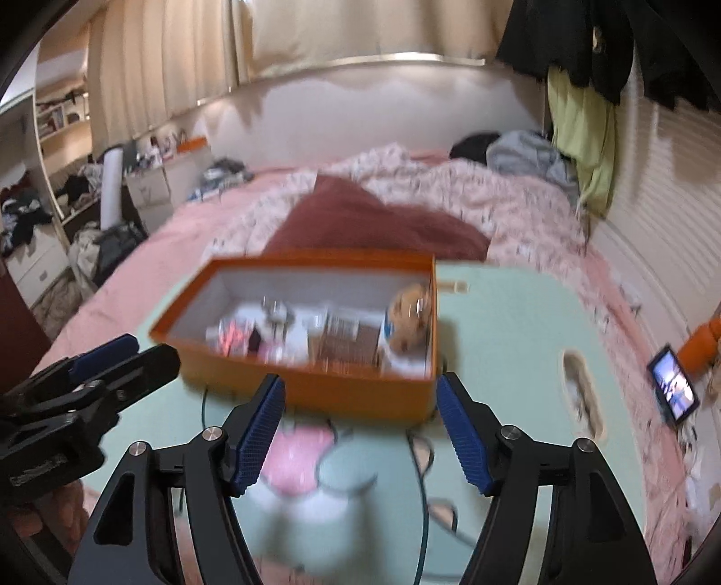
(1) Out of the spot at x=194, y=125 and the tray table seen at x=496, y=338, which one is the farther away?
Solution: the spot at x=194, y=125
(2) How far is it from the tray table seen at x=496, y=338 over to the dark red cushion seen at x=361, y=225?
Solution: 23.2 cm
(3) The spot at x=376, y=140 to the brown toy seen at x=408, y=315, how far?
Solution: 129.4 cm
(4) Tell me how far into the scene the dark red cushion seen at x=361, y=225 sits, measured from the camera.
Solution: 37.4 cm
